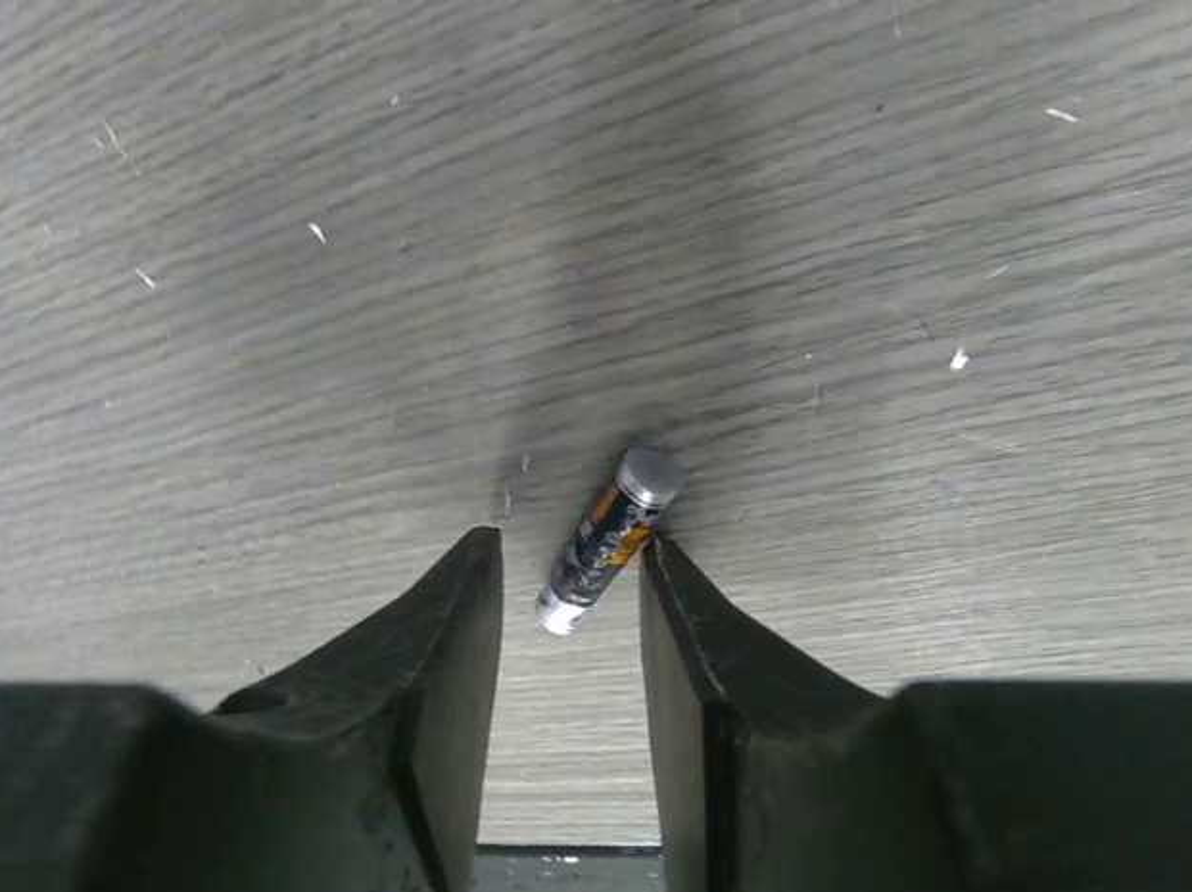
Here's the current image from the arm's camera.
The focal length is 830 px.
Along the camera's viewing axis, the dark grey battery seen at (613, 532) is 14.2 centimeters out.
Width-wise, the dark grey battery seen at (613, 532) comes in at 1.1 centimeters.
